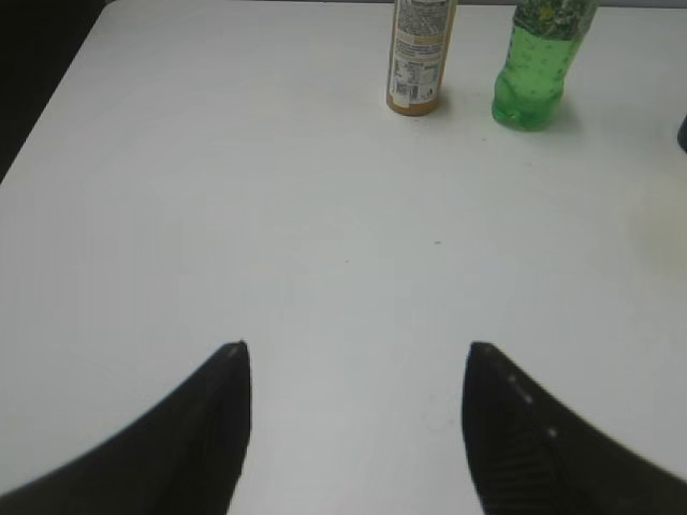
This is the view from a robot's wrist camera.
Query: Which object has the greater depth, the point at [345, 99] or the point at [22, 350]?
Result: The point at [345, 99]
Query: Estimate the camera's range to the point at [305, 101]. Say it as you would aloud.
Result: Fifty-three centimetres
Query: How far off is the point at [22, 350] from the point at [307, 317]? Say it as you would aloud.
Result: Twenty centimetres
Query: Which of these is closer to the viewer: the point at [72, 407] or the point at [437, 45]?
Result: The point at [72, 407]
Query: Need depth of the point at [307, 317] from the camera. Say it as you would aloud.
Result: Thirty-eight centimetres
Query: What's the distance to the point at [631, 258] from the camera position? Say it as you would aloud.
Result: Forty-one centimetres
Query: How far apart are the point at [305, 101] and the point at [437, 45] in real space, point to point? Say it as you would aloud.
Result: Fourteen centimetres
